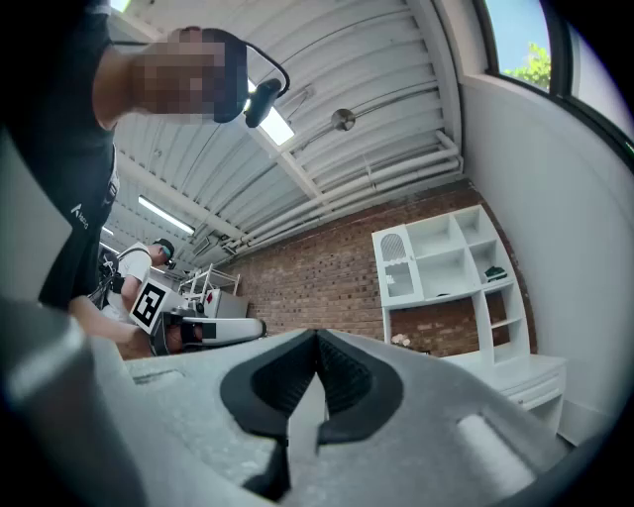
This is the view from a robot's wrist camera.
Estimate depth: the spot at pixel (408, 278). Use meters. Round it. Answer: 1.1
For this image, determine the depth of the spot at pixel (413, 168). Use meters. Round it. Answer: 1.5
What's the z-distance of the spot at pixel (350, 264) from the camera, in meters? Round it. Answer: 1.8
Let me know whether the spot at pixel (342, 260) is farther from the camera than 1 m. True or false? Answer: True.
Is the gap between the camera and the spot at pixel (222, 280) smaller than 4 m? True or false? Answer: True.
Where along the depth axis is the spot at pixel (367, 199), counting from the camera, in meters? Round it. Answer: 1.9
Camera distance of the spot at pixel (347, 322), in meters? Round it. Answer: 1.5
